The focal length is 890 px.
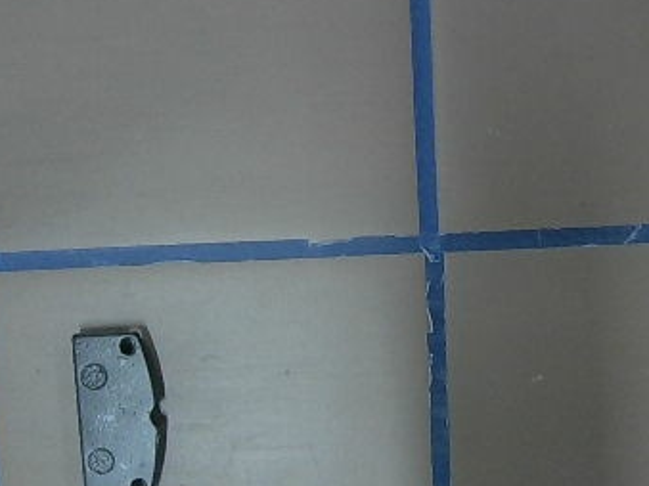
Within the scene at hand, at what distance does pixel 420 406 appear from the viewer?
0.462 metres

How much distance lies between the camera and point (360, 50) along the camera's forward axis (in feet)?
1.479

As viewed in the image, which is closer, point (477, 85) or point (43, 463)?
point (477, 85)

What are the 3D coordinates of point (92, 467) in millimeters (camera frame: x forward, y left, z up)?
(466, 120, -117)

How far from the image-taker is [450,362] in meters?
0.459

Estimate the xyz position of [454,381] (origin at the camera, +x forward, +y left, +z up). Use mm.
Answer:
(460, -68, -73)

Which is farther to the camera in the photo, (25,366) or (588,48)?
(25,366)

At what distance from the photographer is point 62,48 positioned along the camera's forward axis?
46.1 cm

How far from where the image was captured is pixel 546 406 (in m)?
0.457

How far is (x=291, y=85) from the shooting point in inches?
17.89

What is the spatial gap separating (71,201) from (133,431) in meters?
0.122

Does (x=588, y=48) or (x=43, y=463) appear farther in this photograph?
(x=43, y=463)

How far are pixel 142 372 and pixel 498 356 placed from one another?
0.184 m

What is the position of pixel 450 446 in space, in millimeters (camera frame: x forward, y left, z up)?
(463, -67, -108)

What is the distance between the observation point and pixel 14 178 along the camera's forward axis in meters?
0.468

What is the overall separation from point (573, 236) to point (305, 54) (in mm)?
164

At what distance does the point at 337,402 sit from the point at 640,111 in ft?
0.707

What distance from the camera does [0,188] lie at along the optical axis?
0.469 m

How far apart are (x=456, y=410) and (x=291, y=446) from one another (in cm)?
8.9

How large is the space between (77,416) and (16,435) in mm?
35

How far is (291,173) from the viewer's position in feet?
1.502
